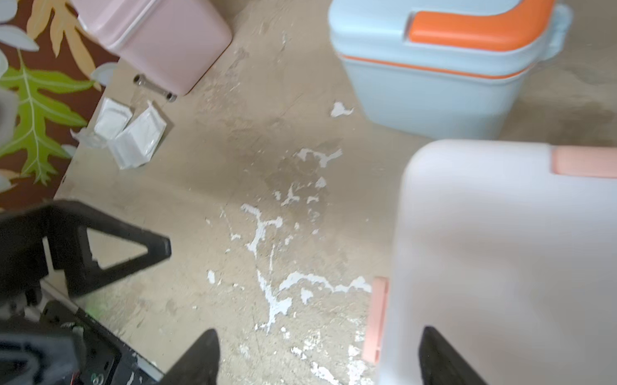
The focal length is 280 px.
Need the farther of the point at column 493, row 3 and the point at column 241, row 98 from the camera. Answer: point at column 241, row 98
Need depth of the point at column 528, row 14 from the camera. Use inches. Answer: 6.3
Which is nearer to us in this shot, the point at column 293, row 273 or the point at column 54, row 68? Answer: point at column 293, row 273
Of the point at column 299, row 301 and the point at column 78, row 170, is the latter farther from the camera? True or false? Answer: true
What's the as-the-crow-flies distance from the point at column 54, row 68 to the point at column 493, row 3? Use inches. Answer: 31.0
